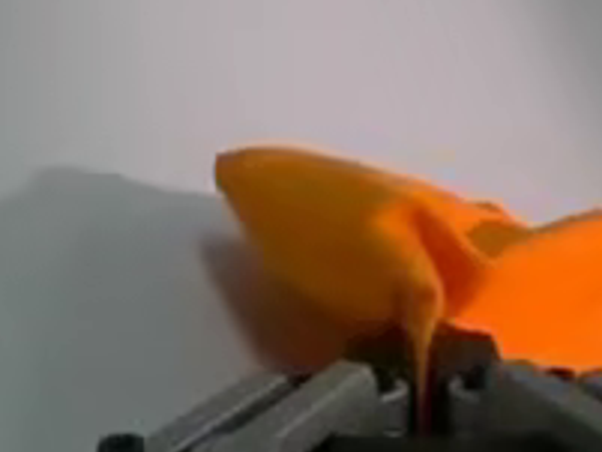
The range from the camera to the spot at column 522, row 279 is 26.6 cm.
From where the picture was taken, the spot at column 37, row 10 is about 33.0 cm away.
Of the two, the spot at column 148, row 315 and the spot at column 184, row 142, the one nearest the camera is the spot at column 148, row 315.
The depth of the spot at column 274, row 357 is 26.6 cm.
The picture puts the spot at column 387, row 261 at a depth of 25.2 cm.
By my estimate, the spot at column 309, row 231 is 26.6 cm from the camera.
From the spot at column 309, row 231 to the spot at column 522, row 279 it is 5.9 cm.
